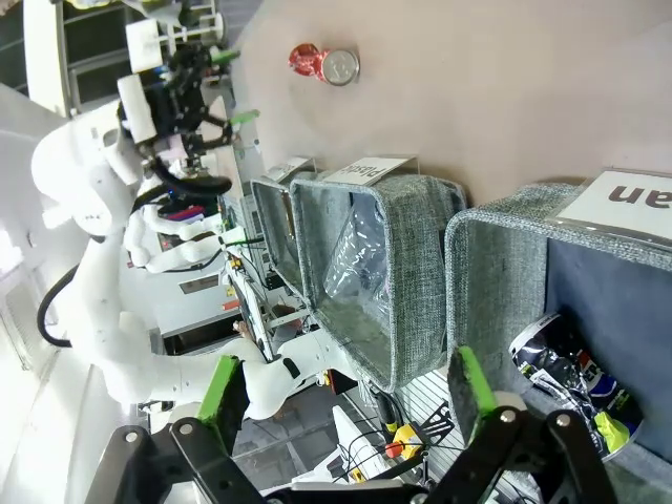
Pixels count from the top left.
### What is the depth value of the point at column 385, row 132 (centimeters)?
45.4cm.

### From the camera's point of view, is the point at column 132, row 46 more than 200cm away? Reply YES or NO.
YES.

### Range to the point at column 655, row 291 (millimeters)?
191mm.

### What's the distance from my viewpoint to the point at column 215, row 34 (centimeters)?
421.8cm.

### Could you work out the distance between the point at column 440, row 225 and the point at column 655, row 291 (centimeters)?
20.3cm.

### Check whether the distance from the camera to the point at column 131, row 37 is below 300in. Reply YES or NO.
YES.

